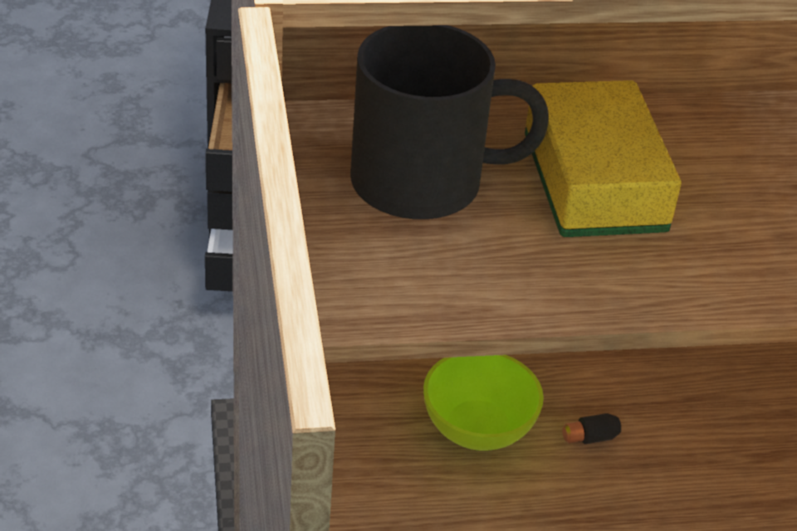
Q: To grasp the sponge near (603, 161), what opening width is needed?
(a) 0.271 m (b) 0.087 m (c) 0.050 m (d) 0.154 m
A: (b) 0.087 m
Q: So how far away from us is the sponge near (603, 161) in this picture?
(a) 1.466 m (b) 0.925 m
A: (b) 0.925 m
